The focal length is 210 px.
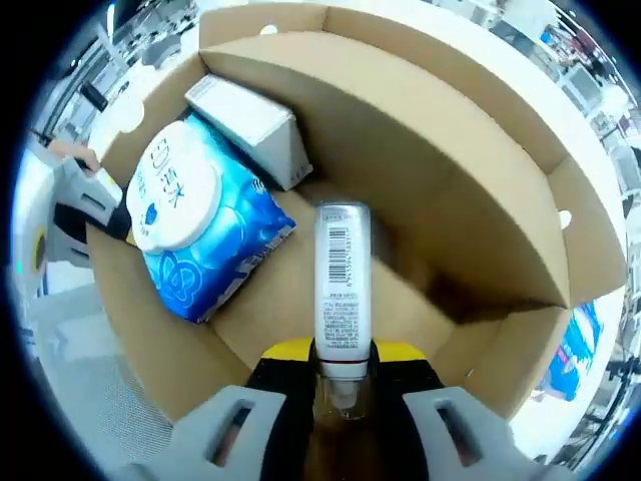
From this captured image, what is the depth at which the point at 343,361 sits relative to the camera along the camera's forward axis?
93 mm

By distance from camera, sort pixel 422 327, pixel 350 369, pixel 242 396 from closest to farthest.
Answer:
pixel 242 396, pixel 350 369, pixel 422 327

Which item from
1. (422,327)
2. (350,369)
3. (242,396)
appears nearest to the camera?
(242,396)

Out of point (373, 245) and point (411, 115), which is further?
point (373, 245)

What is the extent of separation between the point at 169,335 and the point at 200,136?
0.423 ft

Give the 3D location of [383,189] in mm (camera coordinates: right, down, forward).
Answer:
(25, -29, 108)

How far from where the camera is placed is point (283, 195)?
0.488 feet

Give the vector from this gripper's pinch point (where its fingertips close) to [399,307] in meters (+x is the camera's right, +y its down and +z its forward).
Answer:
(0.031, -0.014, 0.006)

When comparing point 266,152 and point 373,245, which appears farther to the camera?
point 373,245

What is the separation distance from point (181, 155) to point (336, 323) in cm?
13.1

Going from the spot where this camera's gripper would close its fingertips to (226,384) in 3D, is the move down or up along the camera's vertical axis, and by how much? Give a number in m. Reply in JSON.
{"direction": "down", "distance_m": 0.031}

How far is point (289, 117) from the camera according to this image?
91 mm

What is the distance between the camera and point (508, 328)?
0.073 m

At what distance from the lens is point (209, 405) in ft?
0.148

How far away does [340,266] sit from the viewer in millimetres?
98

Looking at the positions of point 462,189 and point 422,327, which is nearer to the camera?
point 462,189

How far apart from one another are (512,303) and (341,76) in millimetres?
140

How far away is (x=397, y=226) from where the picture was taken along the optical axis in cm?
13.2

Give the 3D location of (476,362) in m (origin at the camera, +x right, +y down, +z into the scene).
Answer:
(0.071, 0.060, 0.078)

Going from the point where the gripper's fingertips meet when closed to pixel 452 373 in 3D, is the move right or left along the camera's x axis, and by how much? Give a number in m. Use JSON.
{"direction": "right", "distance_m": 0.053}

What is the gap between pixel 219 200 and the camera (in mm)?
94

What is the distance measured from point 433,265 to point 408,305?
3.2 centimetres

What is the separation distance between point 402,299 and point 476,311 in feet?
0.186

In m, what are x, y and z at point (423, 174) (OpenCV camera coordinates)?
(0.034, -0.028, 0.076)

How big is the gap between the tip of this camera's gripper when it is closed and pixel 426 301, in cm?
5.4

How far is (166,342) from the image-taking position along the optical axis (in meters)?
0.083

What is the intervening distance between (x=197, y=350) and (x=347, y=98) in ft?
0.521
